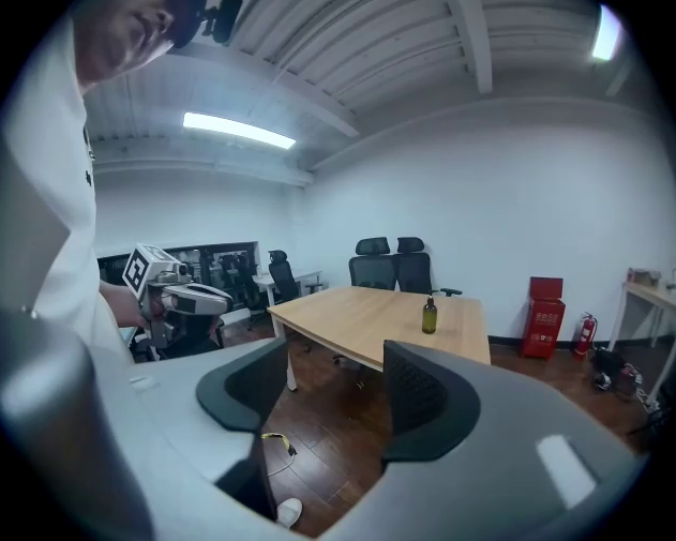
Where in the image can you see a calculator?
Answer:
not visible
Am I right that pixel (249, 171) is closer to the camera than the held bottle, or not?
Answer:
can't see any held bottle
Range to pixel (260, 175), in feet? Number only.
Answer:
6
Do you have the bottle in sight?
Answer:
yep
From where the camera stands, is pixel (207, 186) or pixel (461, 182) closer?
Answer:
pixel (461, 182)
